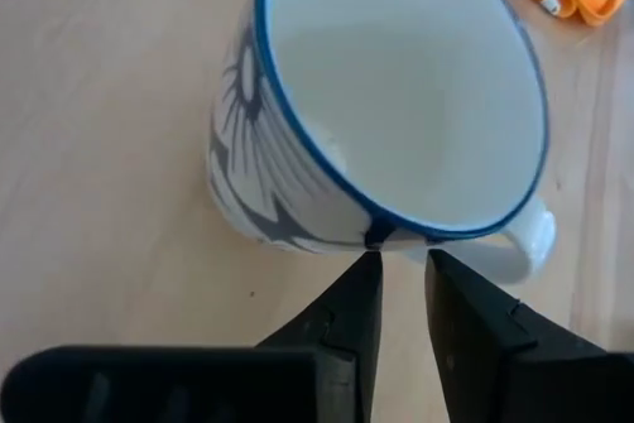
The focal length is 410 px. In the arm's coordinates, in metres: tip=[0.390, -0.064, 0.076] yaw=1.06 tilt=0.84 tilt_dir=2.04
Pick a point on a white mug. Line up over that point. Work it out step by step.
White mug: pixel (390, 49)
Going straight down, the gripper lands at: (290, 295)
Gap right in the picture ≈ -0.008 m (as if seen from straight overhead; perspective puts the point's pixel right of the landing spot)
Gap up in the picture ≈ 0.063 m
Picture right, in the arm's axes = (cos(yaw), sin(yaw)) = (cos(1.06), sin(1.06)) = (0.489, 0.872)
Picture up, in the arm's axes = (-sin(yaw), cos(yaw)) = (-0.872, 0.489)
Move = gap right * picture right + gap up * picture up = -0.008 * (0.489, 0.872) + 0.063 * (-0.872, 0.489) = (-0.059, 0.024) m
Target = tip + move = (0.390, -0.064) + (-0.059, 0.024) = (0.331, -0.040) m
Length of the move = sqrt((-0.059)^2 + 0.024^2) = 0.064 m
Lined up to begin with (within 0.02 m)? 0.064 >= 0.02, so no
